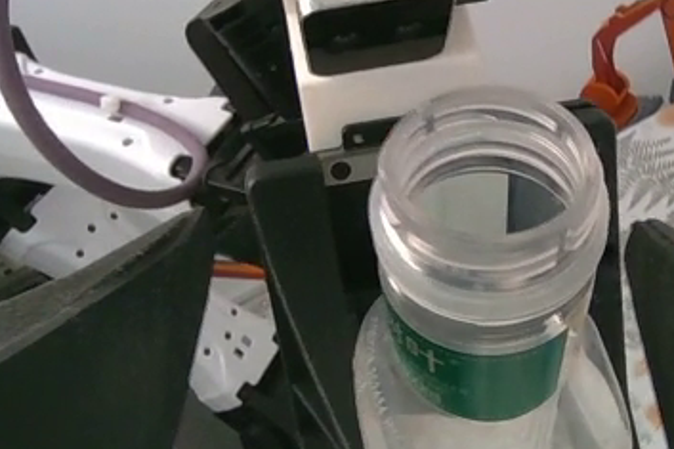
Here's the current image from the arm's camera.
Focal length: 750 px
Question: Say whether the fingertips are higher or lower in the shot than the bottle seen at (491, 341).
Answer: Higher.

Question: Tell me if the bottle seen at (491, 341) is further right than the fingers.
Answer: Yes.

